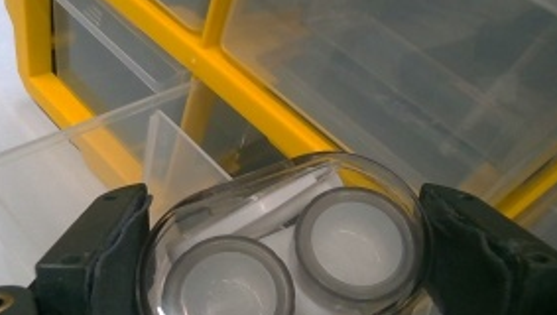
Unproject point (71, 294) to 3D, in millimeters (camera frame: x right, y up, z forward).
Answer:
(-31, -21, 61)

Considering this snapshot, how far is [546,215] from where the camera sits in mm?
122

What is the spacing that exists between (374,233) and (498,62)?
6.6 cm

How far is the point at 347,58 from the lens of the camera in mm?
142

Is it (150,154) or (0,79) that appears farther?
(0,79)

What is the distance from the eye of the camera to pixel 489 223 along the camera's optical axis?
3.11 inches

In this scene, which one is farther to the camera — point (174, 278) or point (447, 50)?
point (447, 50)

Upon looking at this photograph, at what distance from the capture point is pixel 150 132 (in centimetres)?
17.3

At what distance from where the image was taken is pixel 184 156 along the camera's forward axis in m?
0.167

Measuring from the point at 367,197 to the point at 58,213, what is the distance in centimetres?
19.9

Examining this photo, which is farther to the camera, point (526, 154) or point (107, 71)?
point (107, 71)

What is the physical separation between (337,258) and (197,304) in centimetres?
2.5

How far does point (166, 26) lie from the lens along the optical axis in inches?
7.03

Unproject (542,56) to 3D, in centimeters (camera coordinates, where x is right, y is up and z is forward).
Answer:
(6.3, 2.4, 10.8)

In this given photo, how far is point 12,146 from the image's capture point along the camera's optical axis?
0.249 m

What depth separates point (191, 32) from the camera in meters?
0.176

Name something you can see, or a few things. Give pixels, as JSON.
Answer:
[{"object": "clear oval case", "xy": [284, 266]}]

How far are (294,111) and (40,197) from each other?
0.154 metres
